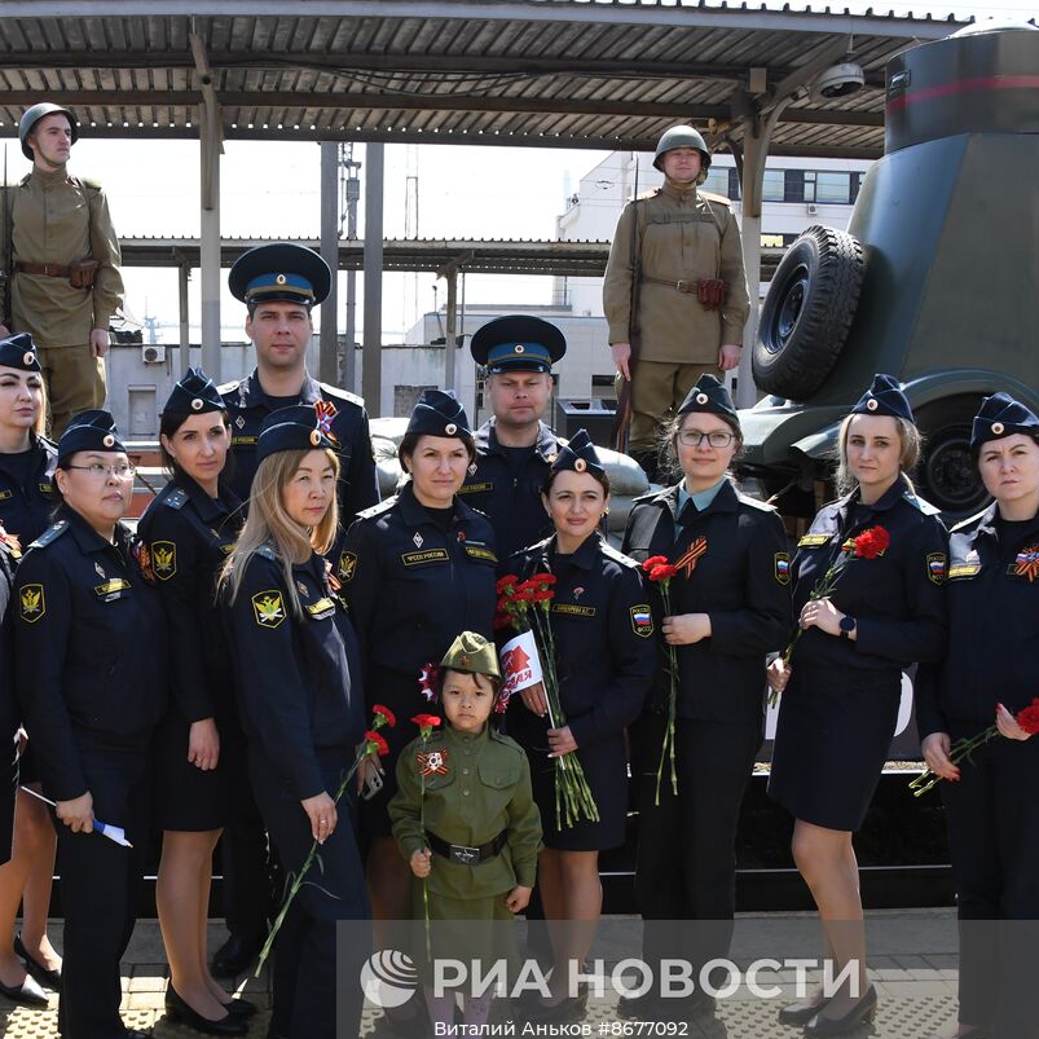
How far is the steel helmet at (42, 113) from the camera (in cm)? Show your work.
Edge pixels: (18, 137), (76, 116)
Physical size: about 30.9 cm
Size in pixels = sqrt((76 - 18)^2 + (137 - 116)^2) = 62 px
Focal length: about 1330 px
Distance from the camera = focal length * physical size / size in pixels = 1330 * 30.9 / 62 = 662.9 cm
